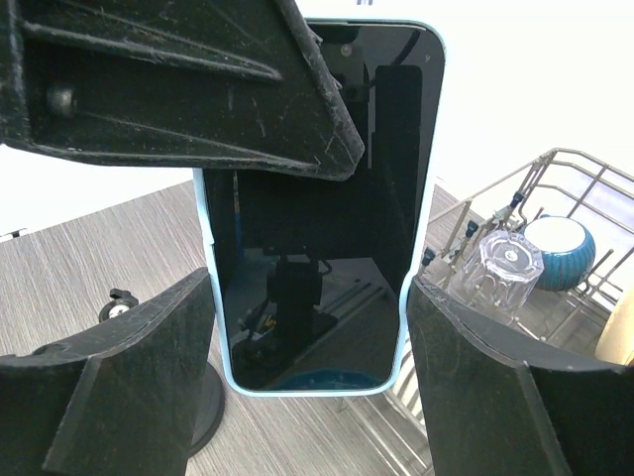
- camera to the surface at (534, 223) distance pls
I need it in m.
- Along the camera's viewing axis, the surface at (534, 223) is 0.475 meters out.
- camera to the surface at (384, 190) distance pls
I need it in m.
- Along the camera's viewing axis, the surface at (384, 190) is 0.125 meters out.
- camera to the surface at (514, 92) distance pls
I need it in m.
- Along the camera's viewing axis, the surface at (514, 92) is 0.567 meters out.
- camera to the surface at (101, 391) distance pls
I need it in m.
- Along the camera's viewing axis, the surface at (101, 391) is 0.068 meters out.
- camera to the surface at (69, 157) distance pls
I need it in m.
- Along the camera's viewing axis, the surface at (69, 157) is 0.078 meters out.
